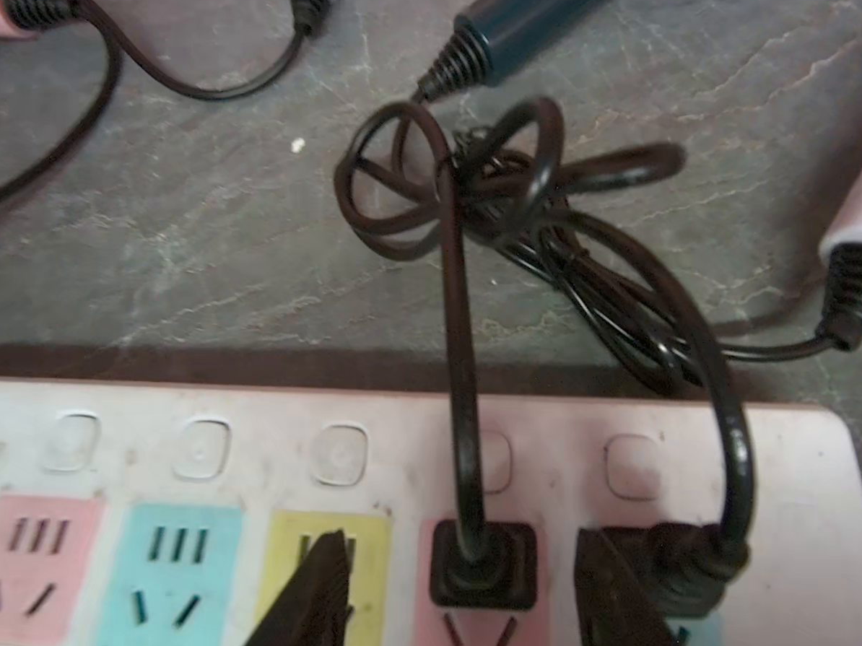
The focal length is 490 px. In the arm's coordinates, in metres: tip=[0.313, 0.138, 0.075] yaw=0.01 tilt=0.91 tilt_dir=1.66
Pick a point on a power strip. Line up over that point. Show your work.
Power strip: at (55, 540)
Going straight down, the gripper lands at: (476, 558)
Gap right in the picture ≈ -0.118 m
Gap up in the picture ≈ 0.003 m
Picture right, in the arm's axes = (cos(yaw), sin(yaw)) = (cos(0.01), sin(0.01)) = (1.000, 0.010)
Picture up, in the arm's axes = (-sin(yaw), cos(yaw)) = (-0.010, 1.000)
Move = gap right · picture right + gap up · picture up = -0.118 · (1.000, 0.010) + 0.003 · (-0.010, 1.000) = (-0.118, 0.002) m
New position = tip + move = (0.313, 0.138) + (-0.118, 0.002) = (0.195, 0.140) m
Length of the move = √((-0.118)² + 0.002²) = 0.118 m
Lined up to begin with (within 0.02 m)? 0.118 ≥ 0.02, so no
